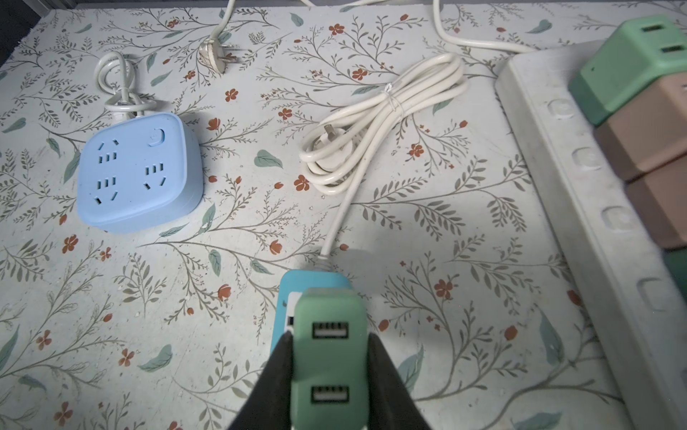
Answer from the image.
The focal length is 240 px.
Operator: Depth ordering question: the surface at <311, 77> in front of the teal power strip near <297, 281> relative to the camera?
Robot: Nope
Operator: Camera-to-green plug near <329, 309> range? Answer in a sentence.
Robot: That's 8.5 cm.
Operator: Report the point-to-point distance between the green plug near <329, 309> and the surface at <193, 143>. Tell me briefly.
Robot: Just about 22.3 cm.
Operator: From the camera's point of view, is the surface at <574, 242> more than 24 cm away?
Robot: Nope
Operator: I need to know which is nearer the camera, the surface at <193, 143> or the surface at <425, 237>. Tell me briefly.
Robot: Going with the surface at <425, 237>.
